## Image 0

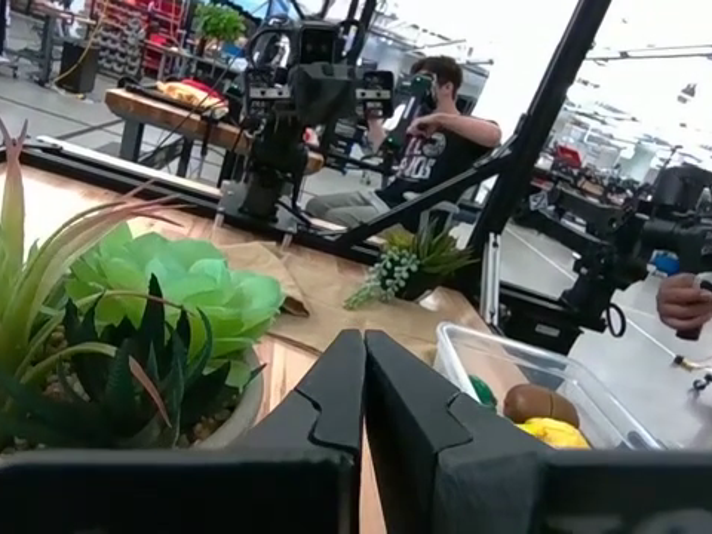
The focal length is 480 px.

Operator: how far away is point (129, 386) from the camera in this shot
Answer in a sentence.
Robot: The photo places point (129, 386) at a depth of 126 mm.
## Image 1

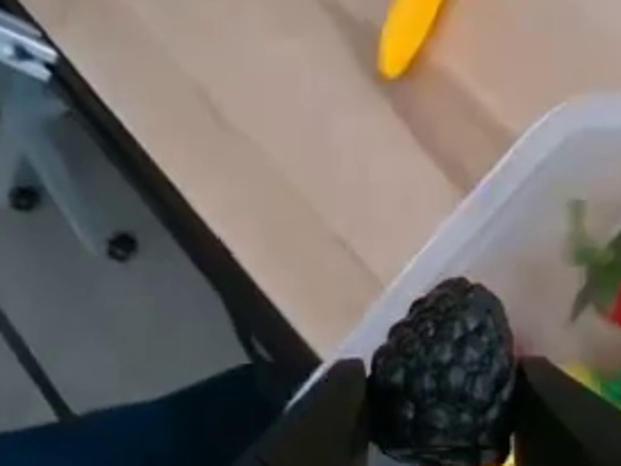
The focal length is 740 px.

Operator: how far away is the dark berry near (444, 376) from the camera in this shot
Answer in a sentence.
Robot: Seen from the camera, the dark berry near (444, 376) lies at a depth of 95 mm.
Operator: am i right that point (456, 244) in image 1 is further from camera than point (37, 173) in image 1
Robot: No
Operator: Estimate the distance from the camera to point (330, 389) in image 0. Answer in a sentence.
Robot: Looking through the camera, point (330, 389) in image 0 is about 75 mm away.
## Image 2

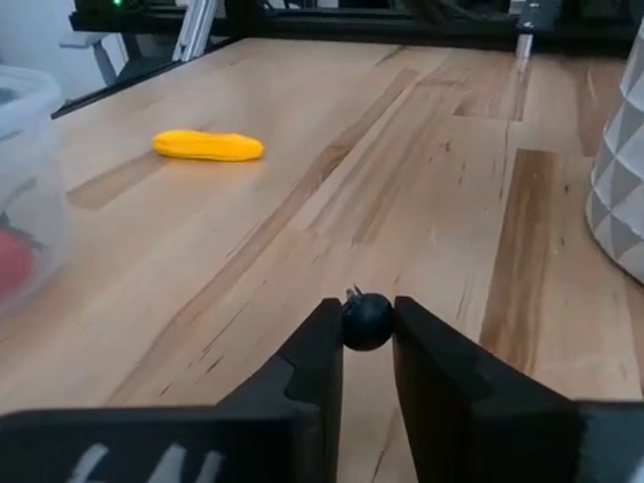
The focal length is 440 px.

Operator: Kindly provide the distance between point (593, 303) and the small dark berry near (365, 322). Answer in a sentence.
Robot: Going straight from point (593, 303) to the small dark berry near (365, 322) covers 93 mm.
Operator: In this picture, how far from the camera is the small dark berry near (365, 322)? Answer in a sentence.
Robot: From the lens, the small dark berry near (365, 322) is about 100 mm away.
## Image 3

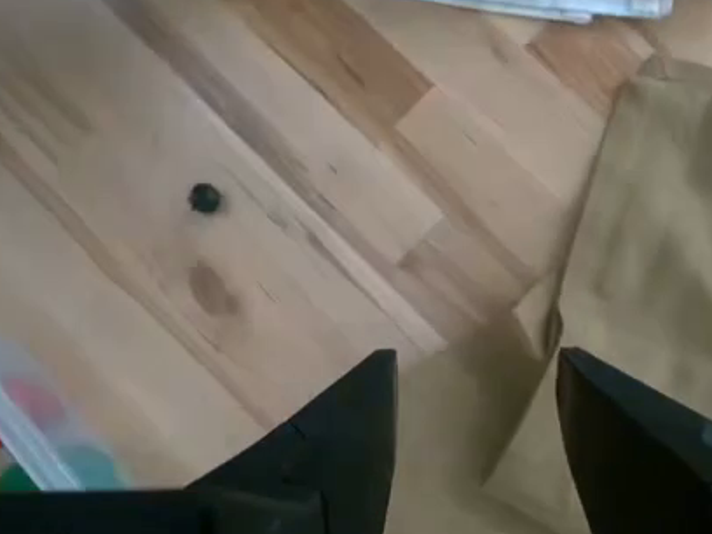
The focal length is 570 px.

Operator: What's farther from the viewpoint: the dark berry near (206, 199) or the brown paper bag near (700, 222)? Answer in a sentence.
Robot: Seen from the camera, of the dark berry near (206, 199) and the brown paper bag near (700, 222) the further one is the dark berry.
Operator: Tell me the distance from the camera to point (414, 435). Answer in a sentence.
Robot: From the lens, point (414, 435) is about 266 mm away.
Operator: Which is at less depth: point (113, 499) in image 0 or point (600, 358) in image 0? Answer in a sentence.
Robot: Checking point (113, 499) in image 0 against point (600, 358) in image 0, the one with less depth is point (113, 499) in image 0.
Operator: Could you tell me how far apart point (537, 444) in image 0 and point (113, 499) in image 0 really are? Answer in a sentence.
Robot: In the real scene, point (537, 444) in image 0 and point (113, 499) in image 0 are separated by 49 mm, point to point.
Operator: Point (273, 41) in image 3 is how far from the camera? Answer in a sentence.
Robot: The distance from the camera to point (273, 41) in image 3 is 304 mm.
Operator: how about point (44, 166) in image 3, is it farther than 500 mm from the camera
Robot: No
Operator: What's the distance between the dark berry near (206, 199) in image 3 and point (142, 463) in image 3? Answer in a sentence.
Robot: A string stretched from the dark berry near (206, 199) in image 3 to point (142, 463) in image 3 would measure 135 mm.
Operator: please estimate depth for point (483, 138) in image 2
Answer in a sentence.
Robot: Looking through the camera, point (483, 138) in image 2 is about 256 mm away.
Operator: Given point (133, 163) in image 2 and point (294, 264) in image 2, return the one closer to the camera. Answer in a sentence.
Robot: From the camera's viewpoint, the closer of point (133, 163) in image 2 and point (294, 264) in image 2 is point (294, 264) in image 2.
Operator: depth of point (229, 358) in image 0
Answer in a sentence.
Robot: From where the picture was taken, point (229, 358) in image 0 is about 164 mm away.
